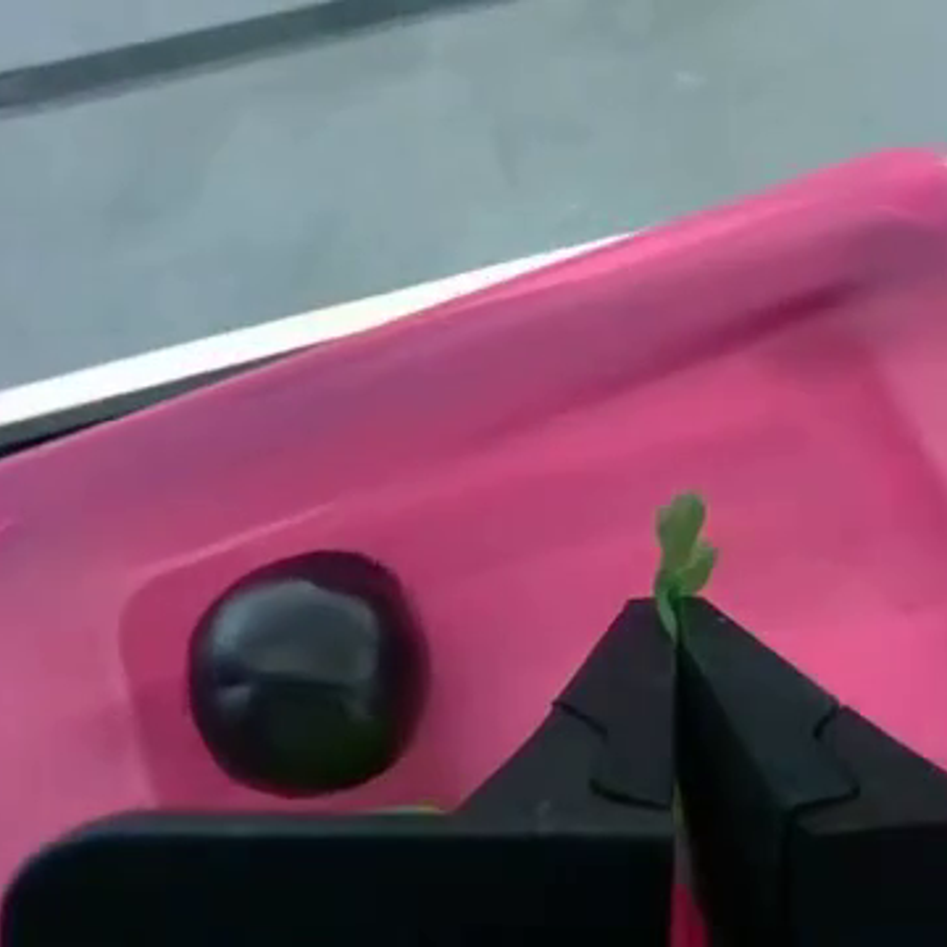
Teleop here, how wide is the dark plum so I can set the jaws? It's about 4.9 cm across.
